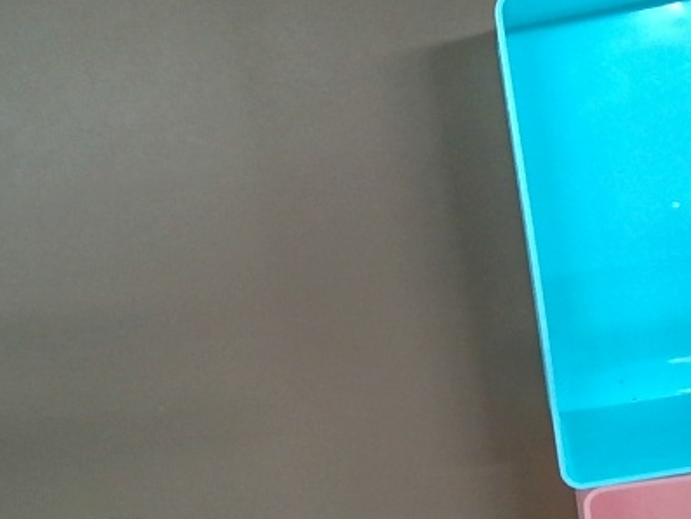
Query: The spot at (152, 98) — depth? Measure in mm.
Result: Approx. 521 mm
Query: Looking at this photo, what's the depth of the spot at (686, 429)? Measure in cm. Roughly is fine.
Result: Approx. 47 cm
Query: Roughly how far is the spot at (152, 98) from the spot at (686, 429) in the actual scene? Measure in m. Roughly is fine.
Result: Approx. 0.46 m
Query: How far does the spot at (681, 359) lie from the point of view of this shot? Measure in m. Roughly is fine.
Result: Approx. 0.51 m
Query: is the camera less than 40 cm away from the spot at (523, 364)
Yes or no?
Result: No
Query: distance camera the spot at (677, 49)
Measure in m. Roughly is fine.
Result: Approx. 0.47 m
